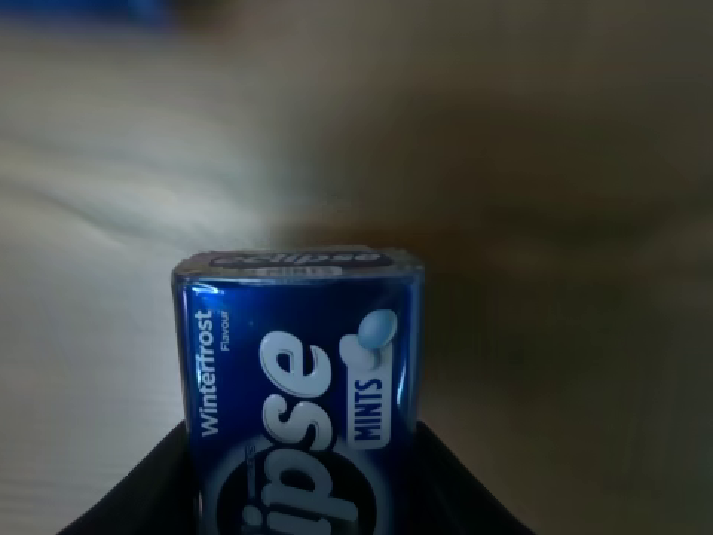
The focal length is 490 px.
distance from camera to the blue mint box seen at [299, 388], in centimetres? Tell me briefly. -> I'd estimate 7.4 cm.
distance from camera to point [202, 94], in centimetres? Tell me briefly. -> I'd estimate 14.5 cm.
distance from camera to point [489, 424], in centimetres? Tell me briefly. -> I'd estimate 16.6 cm.
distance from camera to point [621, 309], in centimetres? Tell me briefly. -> I'd estimate 16.4 cm.
